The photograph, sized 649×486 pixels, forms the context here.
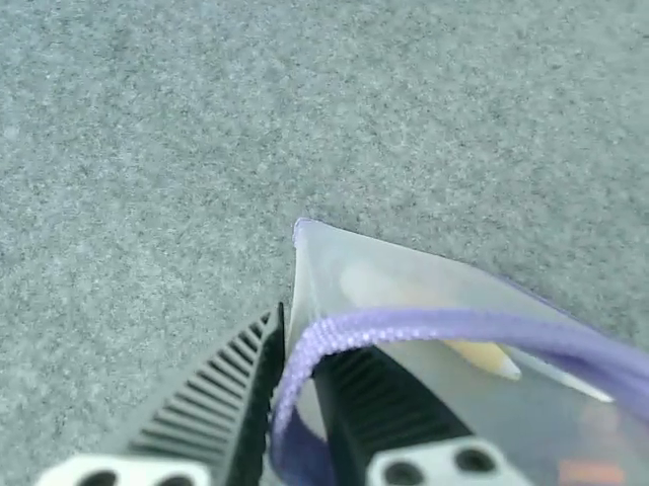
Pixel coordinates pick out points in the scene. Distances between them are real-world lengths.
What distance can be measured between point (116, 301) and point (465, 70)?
29.0 cm

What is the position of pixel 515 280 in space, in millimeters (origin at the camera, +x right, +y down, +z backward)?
(125, 24, -299)

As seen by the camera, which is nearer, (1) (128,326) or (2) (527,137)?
(1) (128,326)

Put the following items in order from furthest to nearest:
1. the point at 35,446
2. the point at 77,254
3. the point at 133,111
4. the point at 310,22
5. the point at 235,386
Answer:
the point at 310,22
the point at 133,111
the point at 77,254
the point at 35,446
the point at 235,386

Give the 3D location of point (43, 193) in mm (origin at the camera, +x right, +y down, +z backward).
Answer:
(-179, -32, -293)

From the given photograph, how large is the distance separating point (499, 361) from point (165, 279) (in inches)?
8.08

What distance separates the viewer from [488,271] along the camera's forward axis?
0.983 ft

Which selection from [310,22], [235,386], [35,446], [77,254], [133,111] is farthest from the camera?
[310,22]

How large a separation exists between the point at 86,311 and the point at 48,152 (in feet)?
0.364

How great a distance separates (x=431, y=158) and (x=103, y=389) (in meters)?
0.253

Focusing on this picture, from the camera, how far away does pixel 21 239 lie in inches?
11.19

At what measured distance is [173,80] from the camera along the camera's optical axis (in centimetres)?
32.3

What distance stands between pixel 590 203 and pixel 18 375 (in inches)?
14.88

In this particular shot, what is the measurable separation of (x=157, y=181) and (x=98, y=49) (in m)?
0.112

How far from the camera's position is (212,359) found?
0.346 feet

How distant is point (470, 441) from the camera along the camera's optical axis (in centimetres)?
7.9

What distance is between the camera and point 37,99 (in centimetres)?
31.1

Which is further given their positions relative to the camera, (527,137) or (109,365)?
(527,137)

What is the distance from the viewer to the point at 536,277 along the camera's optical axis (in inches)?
11.85

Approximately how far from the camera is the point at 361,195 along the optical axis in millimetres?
308

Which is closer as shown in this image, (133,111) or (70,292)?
(70,292)

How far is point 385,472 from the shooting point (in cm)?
7.4

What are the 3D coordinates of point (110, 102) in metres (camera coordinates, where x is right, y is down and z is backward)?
(-0.146, -0.097, -0.315)
